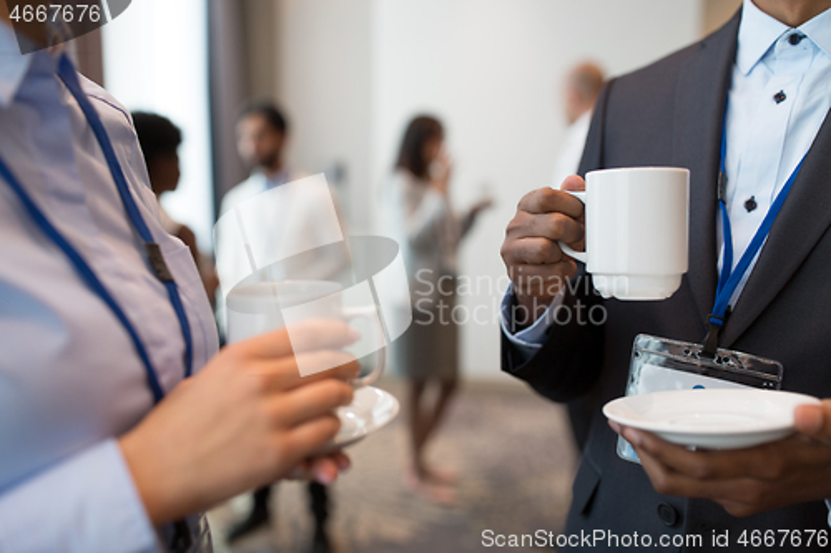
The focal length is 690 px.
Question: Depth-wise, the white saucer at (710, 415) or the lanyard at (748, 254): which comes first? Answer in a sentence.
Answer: The white saucer is the nearer one.

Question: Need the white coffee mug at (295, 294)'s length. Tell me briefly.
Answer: Looks like 88 millimetres.

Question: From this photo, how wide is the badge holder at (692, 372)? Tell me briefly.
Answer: Just about 106 millimetres.

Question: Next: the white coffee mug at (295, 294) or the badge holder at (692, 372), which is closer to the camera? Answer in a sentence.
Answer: I'd say the white coffee mug.

